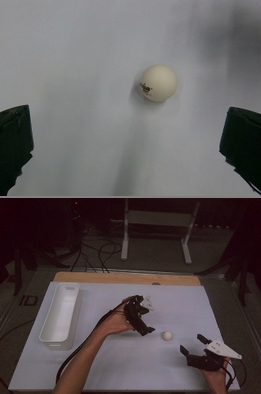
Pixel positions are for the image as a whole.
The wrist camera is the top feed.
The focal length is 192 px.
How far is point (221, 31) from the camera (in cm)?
26.0
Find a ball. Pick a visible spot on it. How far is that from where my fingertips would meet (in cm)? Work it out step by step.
Where the fingertips would meet: at (124, 118), depth ~ 11.4 cm
Ball: at (158, 82), depth ~ 19.2 cm
Forward = object depth - fingertip depth = 19.2 - 11.4 = 7.8 cm
Right of the fingertips ~ 4.0 cm
Down from the fingertips ~ -3.1 cm
Distance = sqrt(forward**2 + right**2 + down**2) = sqrt(7.8**2 + 4.0**2 + (-3.1)**2) = 9.3 cm
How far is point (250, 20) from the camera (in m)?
0.265
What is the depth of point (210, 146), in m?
0.199
